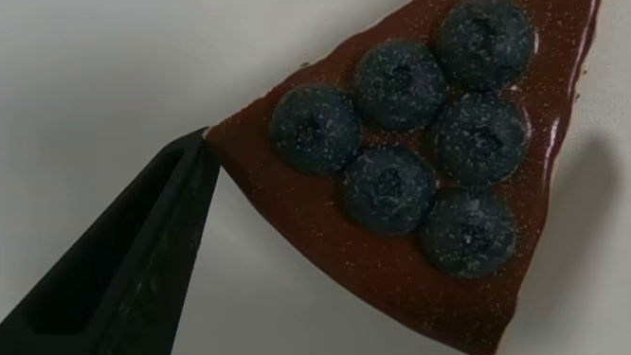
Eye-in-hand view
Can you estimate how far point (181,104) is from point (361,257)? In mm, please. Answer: 86mm
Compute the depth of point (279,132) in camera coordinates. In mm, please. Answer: 114mm
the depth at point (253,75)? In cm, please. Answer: 17.1cm
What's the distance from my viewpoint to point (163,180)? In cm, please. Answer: 11.0cm
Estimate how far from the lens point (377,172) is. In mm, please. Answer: 109mm
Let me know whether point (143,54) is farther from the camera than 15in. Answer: nope
